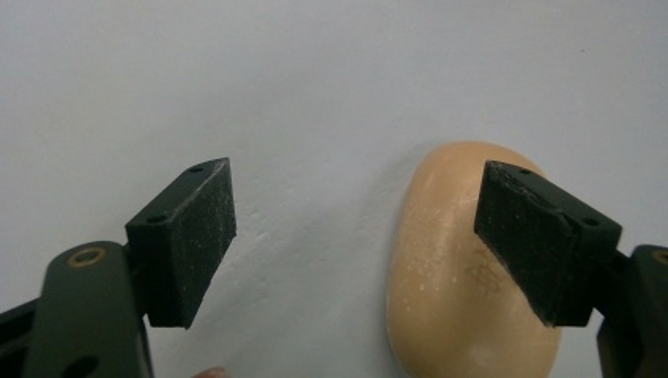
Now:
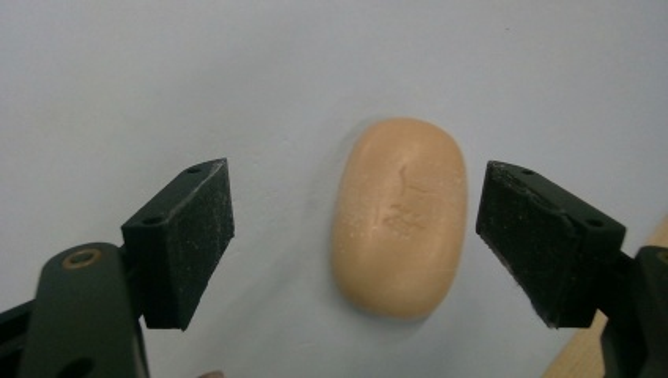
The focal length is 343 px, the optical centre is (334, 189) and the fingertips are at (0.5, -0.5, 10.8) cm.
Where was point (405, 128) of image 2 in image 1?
[473, 152]
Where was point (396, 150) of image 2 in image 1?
[463, 177]
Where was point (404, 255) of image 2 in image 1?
[489, 318]
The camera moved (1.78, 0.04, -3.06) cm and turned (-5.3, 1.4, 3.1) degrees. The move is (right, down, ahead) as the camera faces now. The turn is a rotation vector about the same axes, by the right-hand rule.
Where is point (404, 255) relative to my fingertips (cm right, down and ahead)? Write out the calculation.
Match in image 1: (489, 318)
Lens distortion: small
Without the rotation = (489, 318) rotated by (5.3, -1.4, -3.1) degrees = (480, 274)
Parallax in x = 480 - 404 = 76 px
Pixels from centre = 480 - 334 = 146 px
Depth = (focal length × move right - pixels from centre × move ahead) / parallax = (343 × 1.78 - 146 × (-3.06)) / 76 = (610.54 - (-446.76)) / 76 = 1057.3 / 76 = 13.9 cm
Right of the camera = (x - centre x) × depth / focal length = (404 - 334) × 13.9 / 343 = 2.8 cm
Down from the camera = (y - centre y) × depth / focal length = (255 - 189) × 13.9 / 343 = 2.7 cm
Offset = (right, down, depth) - fingertips = (2.8, 2.7, 13.9) - (0.5, -0.5, 10.8) = (2.3, 3.2, 3.1) cm
Is that point where the fingertips would close? no
